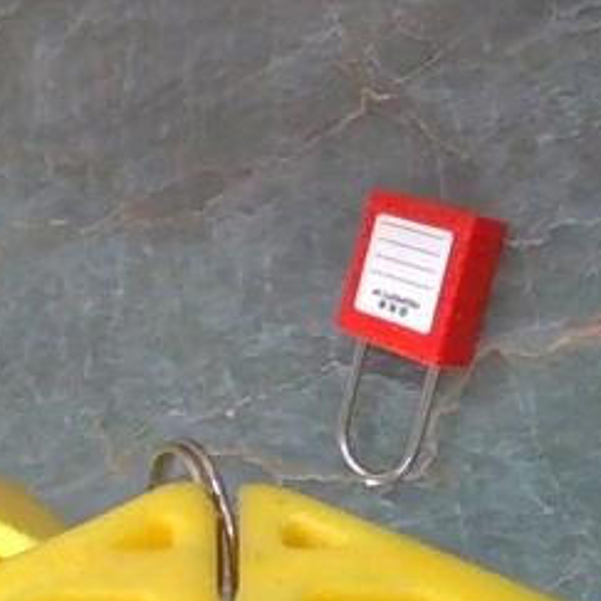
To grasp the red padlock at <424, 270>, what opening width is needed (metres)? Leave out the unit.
0.041
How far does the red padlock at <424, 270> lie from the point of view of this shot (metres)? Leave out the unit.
0.281
